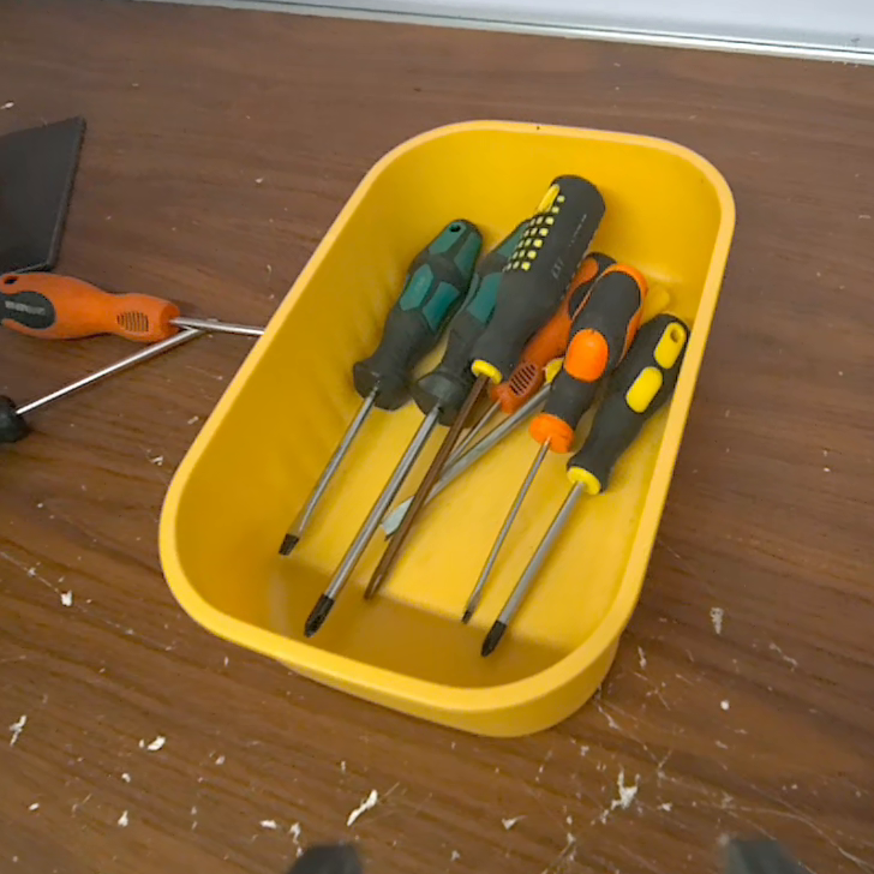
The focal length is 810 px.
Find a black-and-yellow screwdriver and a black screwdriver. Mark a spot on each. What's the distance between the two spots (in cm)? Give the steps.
Black-and-yellow screwdriver: at (642, 383), depth ≈ 33.9 cm
Black screwdriver: at (435, 288), depth ≈ 37.6 cm
Gap in the image plane ≈ 10.0 cm
Depth gap = 37.6 − 33.9 = 3.7 cm
Straight-line distance = √(gap in the image plane² + depth gap²) = √(10.0² + 3.7²) = 10.7 cm
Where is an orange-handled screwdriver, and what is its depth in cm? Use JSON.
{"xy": [42, 303], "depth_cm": 41.4}
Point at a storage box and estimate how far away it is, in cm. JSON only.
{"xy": [442, 173], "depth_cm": 38.9}
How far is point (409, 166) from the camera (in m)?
0.384
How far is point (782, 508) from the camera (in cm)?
32.6
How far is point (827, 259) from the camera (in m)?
0.403
